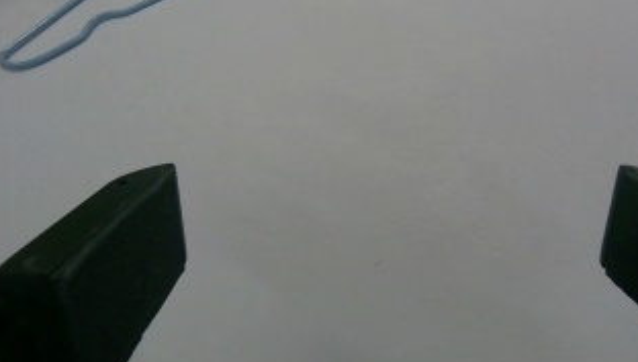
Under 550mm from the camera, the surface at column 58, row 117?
yep
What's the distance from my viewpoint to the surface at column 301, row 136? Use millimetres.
247mm
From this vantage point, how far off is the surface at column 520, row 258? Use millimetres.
193mm
